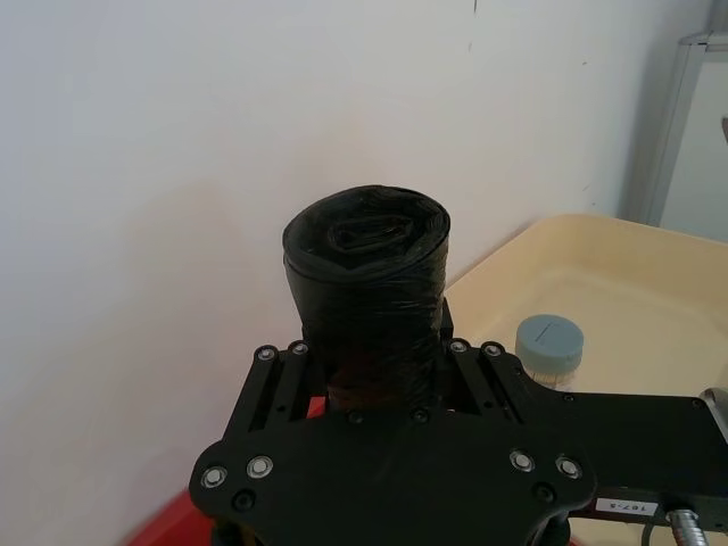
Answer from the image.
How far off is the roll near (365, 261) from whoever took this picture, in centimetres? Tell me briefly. In camera coordinates, the roll near (365, 261) has a depth of 12.9cm.
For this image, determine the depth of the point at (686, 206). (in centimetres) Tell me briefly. The range from the camera to the point at (686, 206) is 70.6cm.
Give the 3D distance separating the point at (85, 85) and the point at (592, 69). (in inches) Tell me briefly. The point at (85, 85) and the point at (592, 69) sit about 19.1in from each other.
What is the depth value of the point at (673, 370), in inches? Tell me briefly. The distance between the lens and the point at (673, 370) is 16.2in.
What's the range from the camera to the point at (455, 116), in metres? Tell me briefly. In this image, the depth of the point at (455, 116) is roughly 0.347m.
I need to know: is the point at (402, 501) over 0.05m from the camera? Yep.
